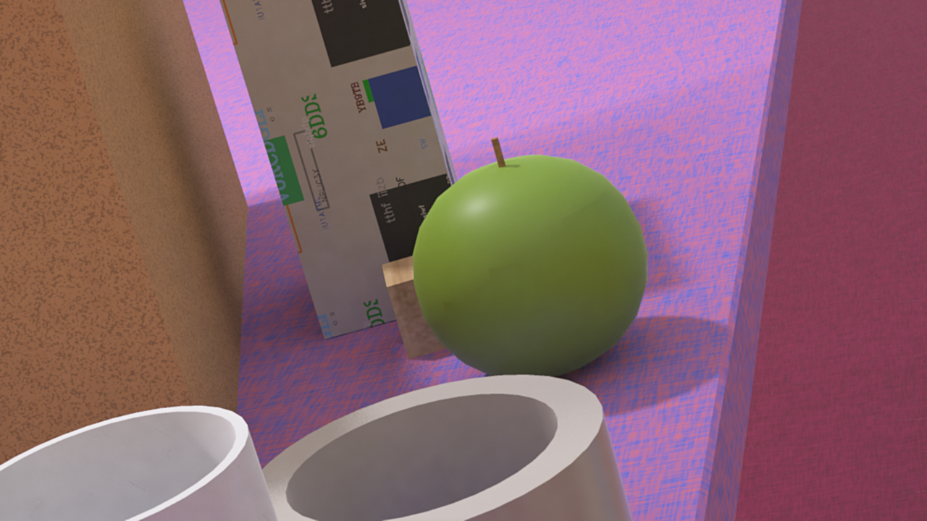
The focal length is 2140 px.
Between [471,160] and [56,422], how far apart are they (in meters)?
0.40

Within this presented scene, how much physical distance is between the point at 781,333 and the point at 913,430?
17.46 inches

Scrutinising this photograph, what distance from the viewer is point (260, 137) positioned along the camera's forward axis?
4.009 feet

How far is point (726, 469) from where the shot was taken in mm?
667

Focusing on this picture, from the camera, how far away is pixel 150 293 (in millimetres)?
673

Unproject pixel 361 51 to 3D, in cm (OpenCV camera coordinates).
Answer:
(-3.9, -7.9, 81.2)

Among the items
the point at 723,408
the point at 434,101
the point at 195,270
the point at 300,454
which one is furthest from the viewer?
the point at 434,101

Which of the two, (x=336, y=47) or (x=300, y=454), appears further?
(x=336, y=47)

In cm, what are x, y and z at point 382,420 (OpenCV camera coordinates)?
(-2.3, 4.6, 61.2)

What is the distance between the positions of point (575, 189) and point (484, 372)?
0.07 m

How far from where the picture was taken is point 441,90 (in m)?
1.21

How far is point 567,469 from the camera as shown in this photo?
544 millimetres

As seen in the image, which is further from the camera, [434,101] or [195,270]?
[434,101]

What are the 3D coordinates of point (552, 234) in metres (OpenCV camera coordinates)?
(0.029, -0.008, 0.703)

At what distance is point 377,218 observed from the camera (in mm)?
832

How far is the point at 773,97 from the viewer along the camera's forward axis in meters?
1.02

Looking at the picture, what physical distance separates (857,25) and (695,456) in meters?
4.07

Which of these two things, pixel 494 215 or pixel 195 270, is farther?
pixel 195 270

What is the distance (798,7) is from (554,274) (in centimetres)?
61.1

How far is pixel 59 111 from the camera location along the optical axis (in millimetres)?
655

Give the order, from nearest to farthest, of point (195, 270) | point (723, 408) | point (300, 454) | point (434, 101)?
1. point (300, 454)
2. point (723, 408)
3. point (195, 270)
4. point (434, 101)

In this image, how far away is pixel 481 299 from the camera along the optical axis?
70.6 cm

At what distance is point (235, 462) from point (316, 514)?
9.8cm
